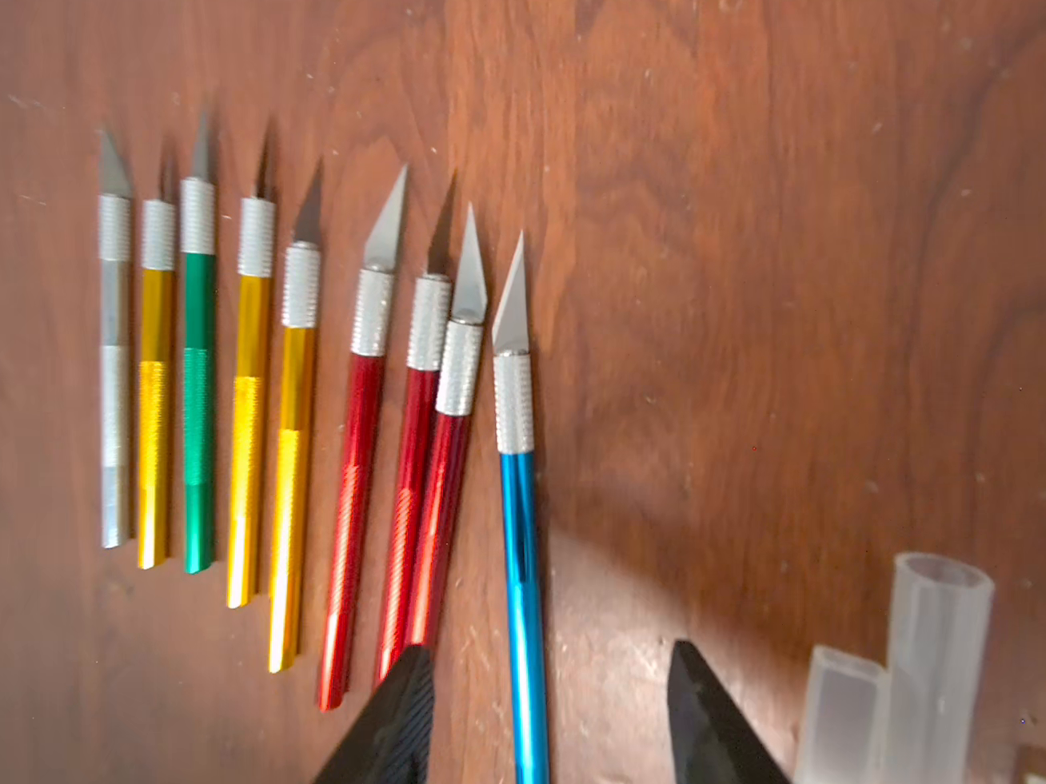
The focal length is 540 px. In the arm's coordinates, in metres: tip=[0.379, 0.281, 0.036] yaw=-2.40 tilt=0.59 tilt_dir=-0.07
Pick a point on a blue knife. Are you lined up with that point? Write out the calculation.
Blue knife: at (519, 532)
Where the gripper would land: (602, 612)
Gap right in the picture ~ -0.019 m
Gap up in the picture ~ 0.015 m
Picture right, in the arm's axes = (cos(yaw), sin(yaw)) = (cos(-2.40), sin(-2.40)) = (-0.737, -0.675)
Picture up, in the arm's axes = (-sin(yaw), cos(yaw)) = (0.675, -0.737)
Move = gap right * picture right + gap up * picture up = -0.019 * (-0.737, -0.675) + 0.015 * (0.675, -0.737) = (0.024, 0.002) m
Goal = tip + move = (0.379, 0.281) + (0.024, 0.002) = (0.403, 0.283) m
Distance to move = sqrt(0.024**2 + 0.002**2) = 0.024 m
Lined up (within 0.02 m)? 0.024 >= 0.02, so no
